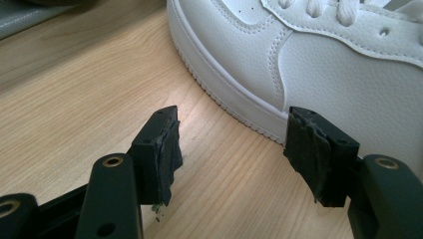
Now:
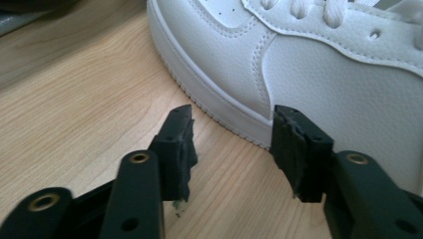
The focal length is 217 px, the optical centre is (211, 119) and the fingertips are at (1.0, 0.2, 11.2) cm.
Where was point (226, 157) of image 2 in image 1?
[239, 148]
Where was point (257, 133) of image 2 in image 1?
[269, 125]
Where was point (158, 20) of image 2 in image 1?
[178, 16]
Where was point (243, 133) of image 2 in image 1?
[255, 125]
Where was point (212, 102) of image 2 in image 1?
[228, 94]
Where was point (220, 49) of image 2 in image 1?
[239, 44]
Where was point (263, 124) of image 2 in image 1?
[276, 116]
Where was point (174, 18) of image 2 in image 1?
[195, 14]
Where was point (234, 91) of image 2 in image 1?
[250, 83]
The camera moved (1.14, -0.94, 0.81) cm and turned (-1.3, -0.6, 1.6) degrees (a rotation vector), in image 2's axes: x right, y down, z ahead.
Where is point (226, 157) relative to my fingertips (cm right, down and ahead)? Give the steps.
In image 1: (239, 148)
Lens distortion: small
With the camera's turn undone = (239, 148) rotated by (1.3, 0.6, -1.6) degrees = (242, 142)
Parallax in x = 242 − 226 = 16 px
Pixels from centre = 242 − 211 = 31 px
Depth = (focal length × move right − pixels from centre × move ahead) ÷ parallax = (217 × 1.14 − 31 × 0.81) ÷ 16 = (247.38 − 25.11) ÷ 16 = 222.27 ÷ 16 = 13.9 cm
Right of the camera = (x − centre x) × depth ÷ focal length = (226 − 211) × 13.9 ÷ 217 = 1.0 cm
Down from the camera = (y − centre y) × depth ÷ focal length = (157 − 119) × 13.9 ÷ 217 = 2.4 cm
Offset = (right, down, depth) − fingertips = (1.0, 2.4, 13.9) − (1.0, 0.2, 11.2) = (0.0, 2.2, 2.7) cm
Between the fingers? no
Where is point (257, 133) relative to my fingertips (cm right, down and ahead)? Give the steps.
In image 1: (269, 125)
Lens distortion: small
With the camera's turn undone = (269, 125) rotated by (1.3, 0.6, -1.6) degrees = (272, 118)
Parallax in x = 272 − 257 = 15 px
Pixels from centre = 272 − 211 = 61 px
Depth = (focal length × move right − pixels from centre × move ahead) ÷ parallax = (217 × 1.14 − 61 × 0.81) ÷ 15 = (247.38 − 49.41) ÷ 15 = 197.97 ÷ 15 = 13.2 cm
Right of the camera = (x − centre x) × depth ÷ focal length = (257 − 211) × 13.2 ÷ 217 = 2.8 cm
Down from the camera = (y − centre y) × depth ÷ focal length = (133 − 119) × 13.2 ÷ 217 = 0.9 cm
Offset = (right, down, depth) − fingertips = (2.8, 0.9, 13.2) − (1.0, 0.2, 11.2) = (1.8, 0.7, 2.0) cm
Between the fingers? no
